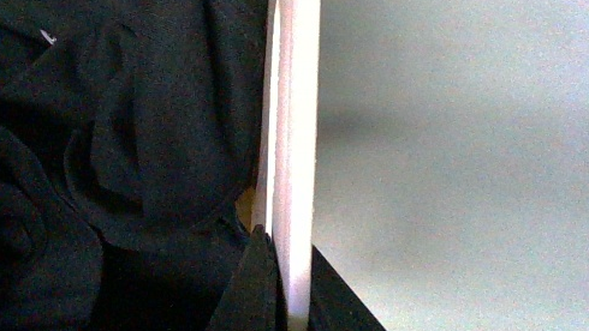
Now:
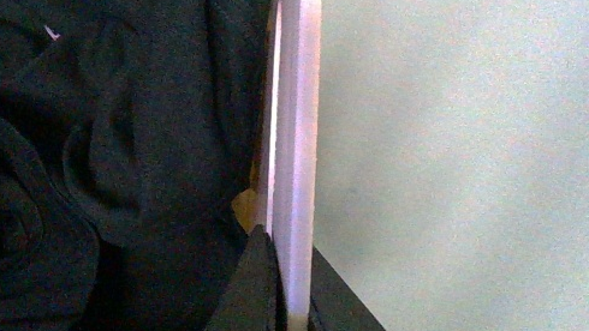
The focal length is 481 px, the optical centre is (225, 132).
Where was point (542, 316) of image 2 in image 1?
[572, 296]
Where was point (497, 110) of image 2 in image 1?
[526, 73]
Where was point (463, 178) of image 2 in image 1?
[488, 148]
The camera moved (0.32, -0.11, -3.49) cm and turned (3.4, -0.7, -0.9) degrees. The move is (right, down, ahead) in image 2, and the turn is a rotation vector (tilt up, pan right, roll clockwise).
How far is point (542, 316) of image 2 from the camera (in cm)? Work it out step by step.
In image 1: (572, 296)
Lens distortion: small
With the camera's turn undone = (572, 296) rotated by (-3.4, 0.7, 0.9) degrees = (586, 336)
Shift in x = 586 - 542 = 44 px
Pixels from centre = 586 - 225 = 361 px
Depth = (focal length * move right - pixels from centre * move ahead) / shift = (481 * 0.32 - 361 * (-3.49)) / 44 = (153.92 - (-1259.89)) / 44 = 1413.81 / 44 = 32.1 cm
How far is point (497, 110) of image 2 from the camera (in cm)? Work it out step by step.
In image 1: (526, 73)
Lens distortion: small
With the camera's turn undone = (526, 73) rotated by (-3.4, 0.7, 0.9) degrees = (533, 106)
Shift in x = 533 - 497 = 36 px
Pixels from centre = 533 - 225 = 308 px
Depth = (focal length * move right - pixels from centre * move ahead) / shift = (481 * 0.32 - 308 * (-3.49)) / 36 = (153.92 - (-1074.92)) / 36 = 1228.84 / 36 = 34.1 cm
